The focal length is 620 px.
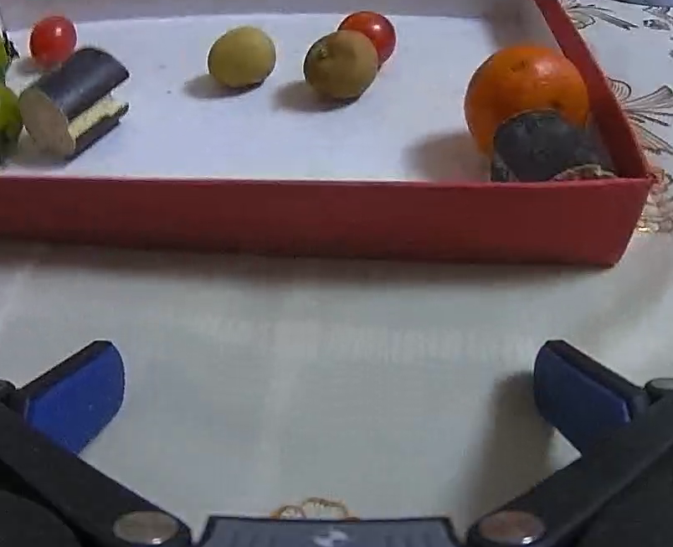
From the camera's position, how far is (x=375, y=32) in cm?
25.0

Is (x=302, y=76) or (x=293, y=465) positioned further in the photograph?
(x=302, y=76)

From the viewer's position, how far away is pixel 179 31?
303mm

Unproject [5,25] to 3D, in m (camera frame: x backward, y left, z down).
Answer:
(-0.319, 0.202, -0.145)

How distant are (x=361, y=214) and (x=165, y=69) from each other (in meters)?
0.160

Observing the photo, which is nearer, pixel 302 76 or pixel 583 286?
pixel 583 286

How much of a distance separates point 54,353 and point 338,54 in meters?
0.152

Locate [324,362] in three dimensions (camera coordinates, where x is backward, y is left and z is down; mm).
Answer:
(-160, 3, 23)

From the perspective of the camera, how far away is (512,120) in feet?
0.611

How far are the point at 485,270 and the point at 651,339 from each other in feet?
0.176

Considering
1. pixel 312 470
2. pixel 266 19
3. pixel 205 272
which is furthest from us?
pixel 266 19

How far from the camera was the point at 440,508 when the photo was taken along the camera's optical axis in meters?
0.130

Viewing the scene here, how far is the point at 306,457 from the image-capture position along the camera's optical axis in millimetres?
140

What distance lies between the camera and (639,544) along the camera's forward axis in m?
0.054

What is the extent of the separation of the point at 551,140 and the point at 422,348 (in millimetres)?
72

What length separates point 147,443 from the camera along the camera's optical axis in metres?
0.142

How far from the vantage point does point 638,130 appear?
23.6 centimetres
